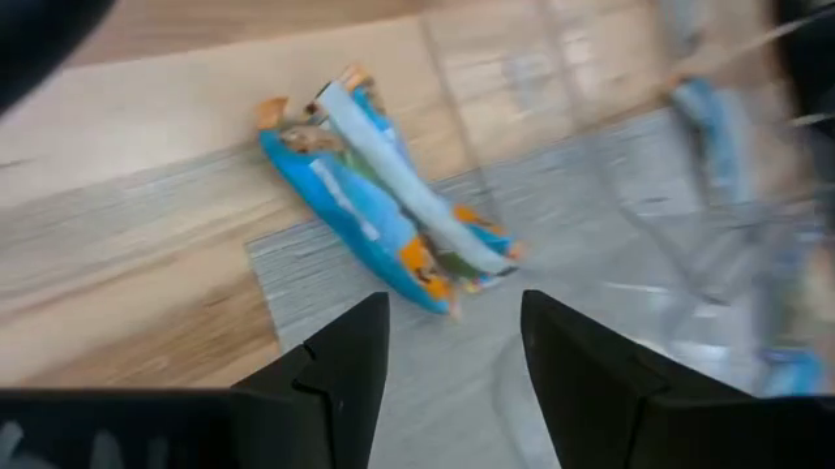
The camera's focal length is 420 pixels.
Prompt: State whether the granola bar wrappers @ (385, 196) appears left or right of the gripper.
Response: left

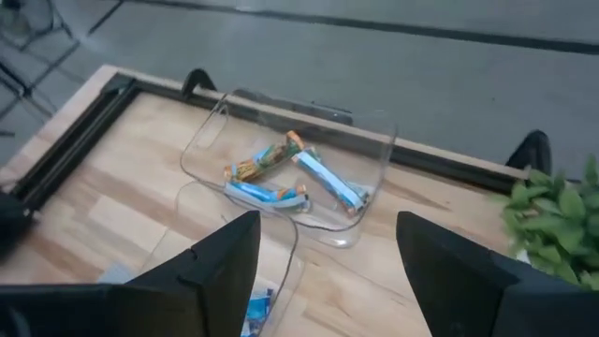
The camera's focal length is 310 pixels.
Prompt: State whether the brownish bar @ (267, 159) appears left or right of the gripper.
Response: left

